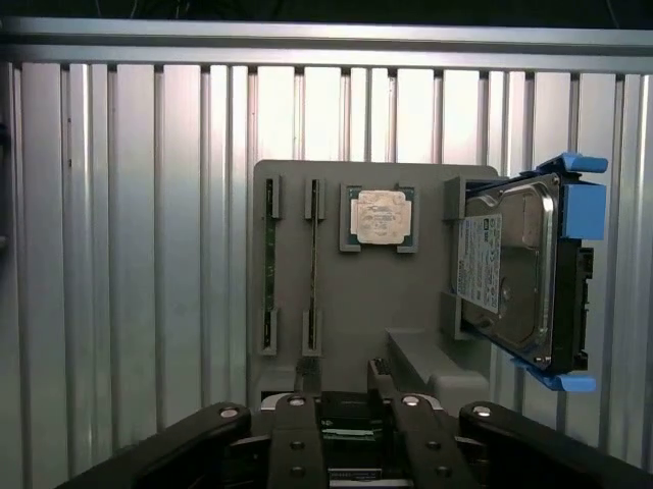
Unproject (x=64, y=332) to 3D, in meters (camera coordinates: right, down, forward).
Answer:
(-0.228, 0.073, 0.348)

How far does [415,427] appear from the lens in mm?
95

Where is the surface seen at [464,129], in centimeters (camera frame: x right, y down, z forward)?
(12.0, -10.4, 34.6)

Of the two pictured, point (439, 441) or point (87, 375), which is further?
point (87, 375)

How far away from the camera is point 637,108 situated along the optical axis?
13.70 inches

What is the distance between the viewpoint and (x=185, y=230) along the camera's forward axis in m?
0.35

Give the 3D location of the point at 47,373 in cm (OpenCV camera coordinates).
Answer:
(-24.4, 10.9, 34.9)

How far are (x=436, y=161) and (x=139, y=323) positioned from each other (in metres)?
0.29

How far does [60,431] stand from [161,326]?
0.431 feet

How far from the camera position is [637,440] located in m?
0.36

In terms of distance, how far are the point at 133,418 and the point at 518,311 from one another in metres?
0.33

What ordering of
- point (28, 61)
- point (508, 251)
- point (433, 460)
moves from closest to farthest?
1. point (433, 460)
2. point (508, 251)
3. point (28, 61)

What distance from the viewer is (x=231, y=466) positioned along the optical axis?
0.09 metres

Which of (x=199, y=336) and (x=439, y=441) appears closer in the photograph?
(x=439, y=441)

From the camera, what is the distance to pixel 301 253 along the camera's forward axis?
34.0 cm

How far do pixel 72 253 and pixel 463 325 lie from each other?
33.3 cm

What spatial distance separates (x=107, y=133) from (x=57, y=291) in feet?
0.47

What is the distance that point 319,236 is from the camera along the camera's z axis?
13.37 inches

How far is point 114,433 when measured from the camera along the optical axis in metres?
0.35

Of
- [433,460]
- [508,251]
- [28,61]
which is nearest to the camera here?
[433,460]

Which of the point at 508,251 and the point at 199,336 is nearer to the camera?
the point at 508,251

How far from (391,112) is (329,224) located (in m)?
0.11

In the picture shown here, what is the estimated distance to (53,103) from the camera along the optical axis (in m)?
0.34
